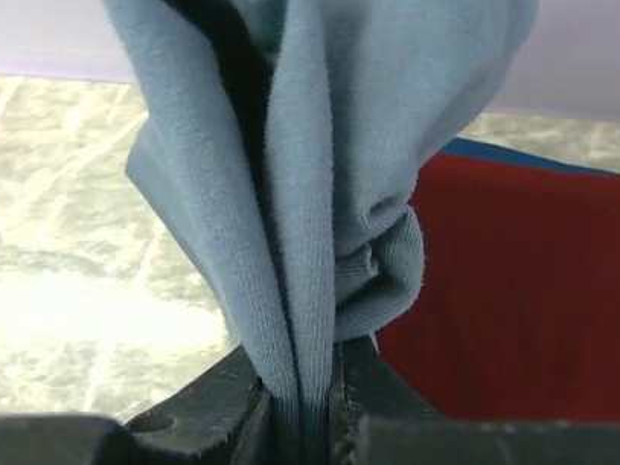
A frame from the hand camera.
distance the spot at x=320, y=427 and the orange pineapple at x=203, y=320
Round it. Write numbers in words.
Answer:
orange pineapple not found
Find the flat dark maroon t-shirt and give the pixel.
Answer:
x=599, y=317
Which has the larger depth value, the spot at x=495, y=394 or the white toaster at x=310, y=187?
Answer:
no white toaster in view
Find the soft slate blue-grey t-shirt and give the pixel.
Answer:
x=323, y=150
